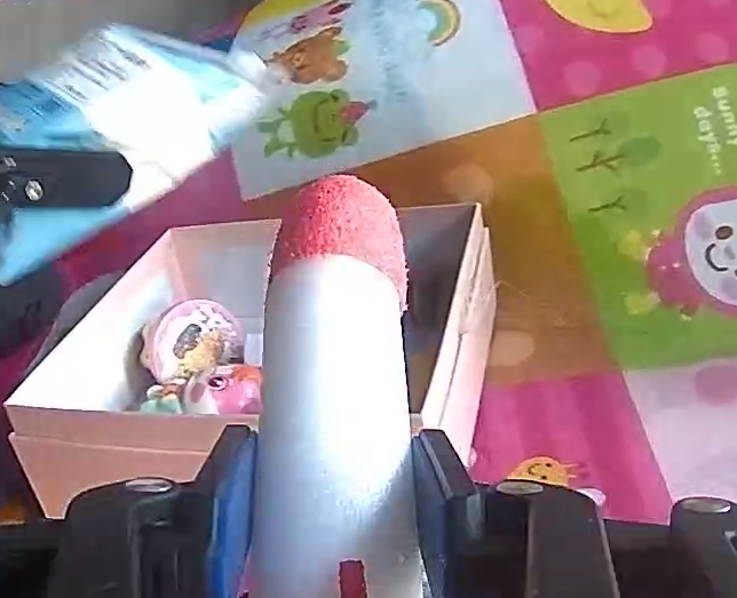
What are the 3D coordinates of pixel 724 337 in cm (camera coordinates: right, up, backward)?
(19.3, -2.3, -43.5)

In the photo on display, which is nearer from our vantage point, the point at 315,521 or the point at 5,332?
the point at 315,521

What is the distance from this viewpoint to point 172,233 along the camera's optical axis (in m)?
0.517

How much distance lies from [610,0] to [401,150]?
0.176 meters

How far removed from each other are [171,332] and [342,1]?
0.309 m

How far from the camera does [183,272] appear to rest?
529 millimetres

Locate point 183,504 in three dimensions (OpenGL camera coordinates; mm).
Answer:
(-22, -25, -98)

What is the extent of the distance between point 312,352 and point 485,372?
1.057 feet

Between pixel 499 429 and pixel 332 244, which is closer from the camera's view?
pixel 332 244

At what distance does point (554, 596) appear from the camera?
75 millimetres

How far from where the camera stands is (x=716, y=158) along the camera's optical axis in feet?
1.591

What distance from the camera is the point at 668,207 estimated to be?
0.487 meters

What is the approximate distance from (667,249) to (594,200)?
54 millimetres

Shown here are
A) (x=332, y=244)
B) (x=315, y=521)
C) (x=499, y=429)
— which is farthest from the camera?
(x=499, y=429)

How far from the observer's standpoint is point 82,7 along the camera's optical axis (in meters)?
1.182

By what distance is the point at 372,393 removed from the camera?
0.130 metres

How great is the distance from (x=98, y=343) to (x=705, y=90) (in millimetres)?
391

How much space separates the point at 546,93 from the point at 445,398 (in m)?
0.255

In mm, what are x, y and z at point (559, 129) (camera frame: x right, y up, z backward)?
(119, 104, -514)

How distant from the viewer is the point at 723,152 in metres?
0.484

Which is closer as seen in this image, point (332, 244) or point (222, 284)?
point (332, 244)

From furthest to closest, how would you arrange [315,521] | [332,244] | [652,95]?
1. [652,95]
2. [332,244]
3. [315,521]

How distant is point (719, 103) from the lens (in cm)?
49.2
